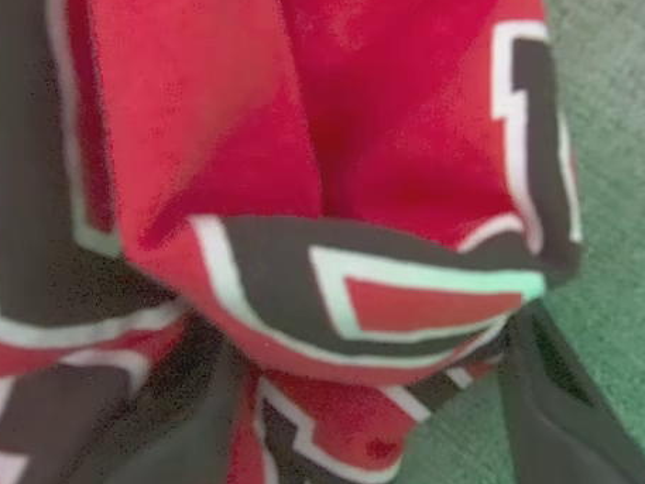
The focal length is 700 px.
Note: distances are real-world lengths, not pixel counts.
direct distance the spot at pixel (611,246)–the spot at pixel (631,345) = 1.4 centimetres
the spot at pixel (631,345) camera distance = 9.4 centimetres
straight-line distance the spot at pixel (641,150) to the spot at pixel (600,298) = 2.1 centimetres
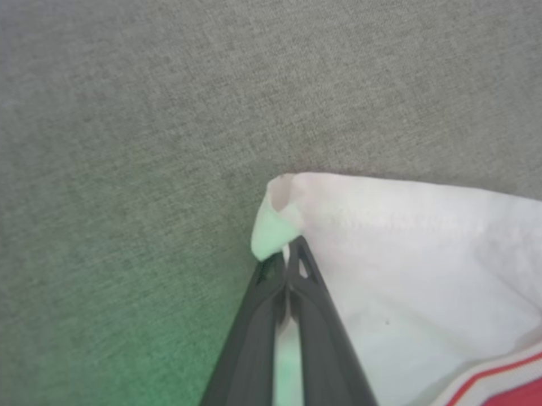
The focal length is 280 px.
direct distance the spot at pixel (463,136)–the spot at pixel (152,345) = 15.2 centimetres
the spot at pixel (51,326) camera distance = 9.7 centimetres
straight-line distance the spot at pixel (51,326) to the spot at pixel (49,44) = 9.8 centimetres
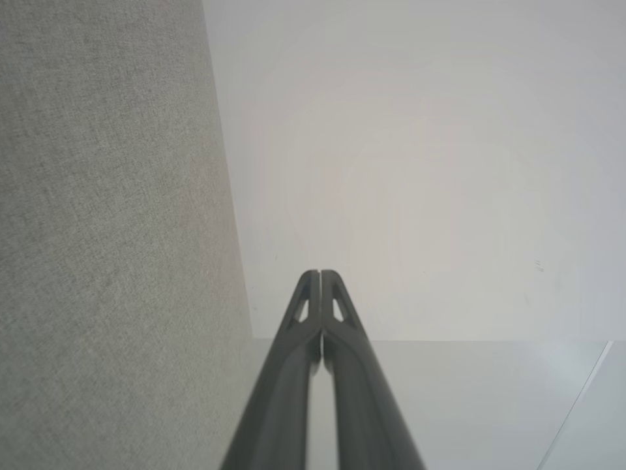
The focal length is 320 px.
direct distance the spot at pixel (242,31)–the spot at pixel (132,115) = 41.4 centimetres
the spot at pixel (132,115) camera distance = 21.0 centimetres
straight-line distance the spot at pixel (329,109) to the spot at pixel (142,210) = 43.5 centimetres
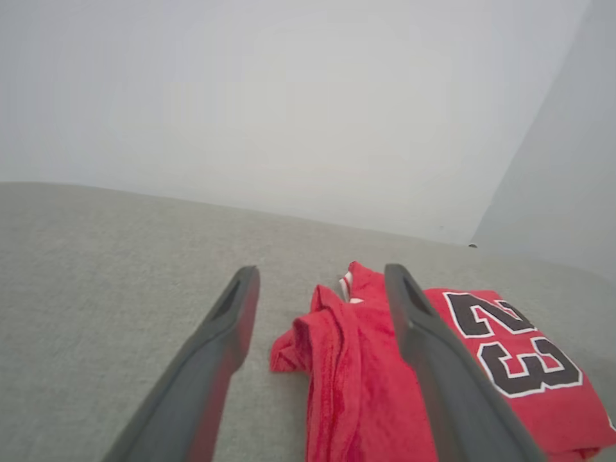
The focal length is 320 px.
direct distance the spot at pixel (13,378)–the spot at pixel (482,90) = 76.0 centimetres
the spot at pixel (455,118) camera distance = 61.7 centimetres
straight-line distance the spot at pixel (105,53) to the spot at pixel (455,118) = 65.3 centimetres
